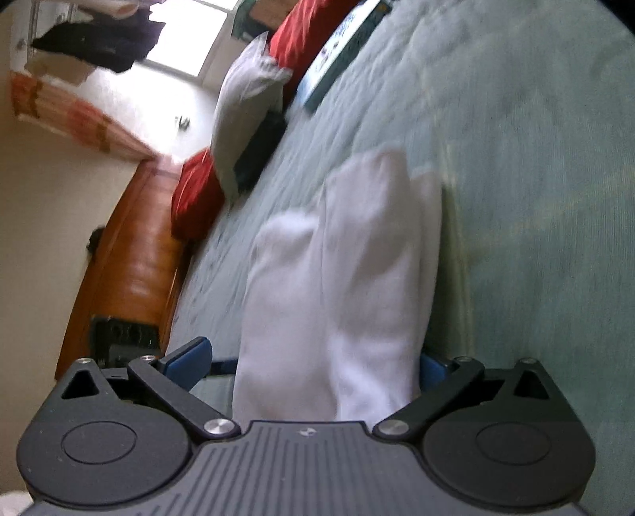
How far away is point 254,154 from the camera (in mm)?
683

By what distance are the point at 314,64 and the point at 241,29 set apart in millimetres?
1495

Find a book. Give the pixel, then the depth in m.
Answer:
(345, 44), 0.389 m

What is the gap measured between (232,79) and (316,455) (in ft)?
3.107

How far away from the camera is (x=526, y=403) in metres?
0.056

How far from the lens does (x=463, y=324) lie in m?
0.121

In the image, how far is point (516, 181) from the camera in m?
0.112

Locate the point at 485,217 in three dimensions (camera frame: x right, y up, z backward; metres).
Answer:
(0.087, 0.027, -0.125)

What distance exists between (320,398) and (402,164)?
0.133 m

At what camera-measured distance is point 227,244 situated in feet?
2.369

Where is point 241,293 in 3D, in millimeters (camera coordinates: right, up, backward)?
(-99, -31, -442)

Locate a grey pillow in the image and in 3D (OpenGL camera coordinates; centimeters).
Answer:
[246, 111], at (-15.5, 41.0, -66.8)

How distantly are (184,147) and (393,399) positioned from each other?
7.581 ft

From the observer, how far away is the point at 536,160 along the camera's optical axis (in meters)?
0.103

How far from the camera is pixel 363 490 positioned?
0.038 m

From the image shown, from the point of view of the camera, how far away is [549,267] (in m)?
0.090

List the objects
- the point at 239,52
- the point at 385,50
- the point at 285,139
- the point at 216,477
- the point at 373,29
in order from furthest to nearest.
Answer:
the point at 239,52 > the point at 285,139 > the point at 373,29 > the point at 385,50 > the point at 216,477

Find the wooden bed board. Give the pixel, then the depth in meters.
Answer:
[127, 270], 1.361 meters

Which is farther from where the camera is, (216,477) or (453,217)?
(453,217)

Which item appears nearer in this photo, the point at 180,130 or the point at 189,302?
the point at 189,302
